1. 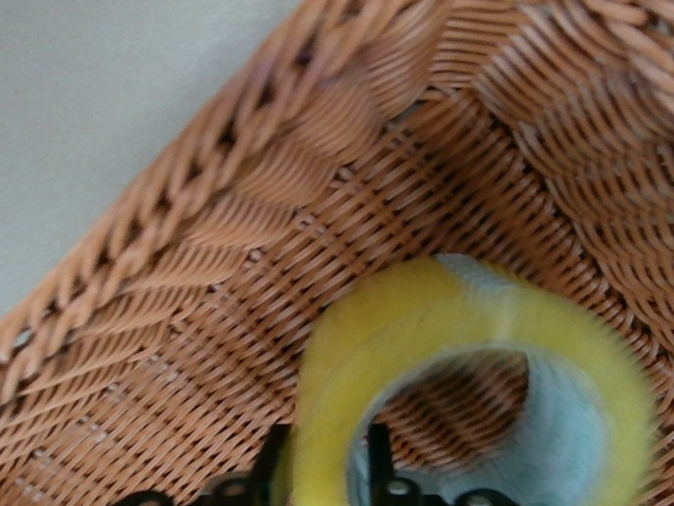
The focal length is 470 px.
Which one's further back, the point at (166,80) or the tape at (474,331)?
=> the point at (166,80)
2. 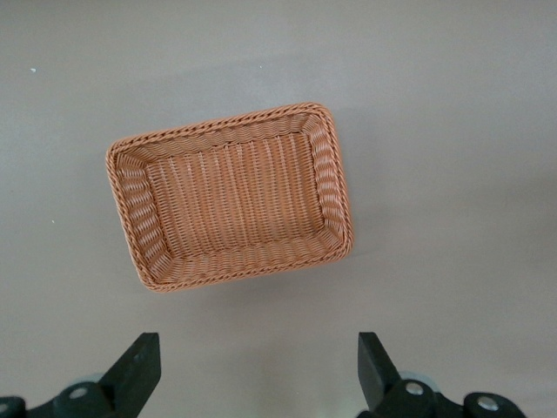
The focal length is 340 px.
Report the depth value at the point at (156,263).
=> Estimated at 55.1 centimetres.
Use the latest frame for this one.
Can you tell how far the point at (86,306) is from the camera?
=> Roughly 58.9 centimetres.
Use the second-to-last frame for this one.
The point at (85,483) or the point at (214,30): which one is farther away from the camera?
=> The point at (85,483) is the more distant one.
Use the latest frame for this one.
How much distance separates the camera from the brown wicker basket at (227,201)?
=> It's 56.1 centimetres away.
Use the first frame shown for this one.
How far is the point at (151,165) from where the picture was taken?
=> About 10.4 centimetres.
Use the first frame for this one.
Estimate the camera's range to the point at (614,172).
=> It's about 13.5 centimetres away.
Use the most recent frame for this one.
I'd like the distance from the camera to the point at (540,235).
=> Somewhere near 58.4 centimetres.
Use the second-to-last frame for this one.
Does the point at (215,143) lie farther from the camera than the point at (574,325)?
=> no
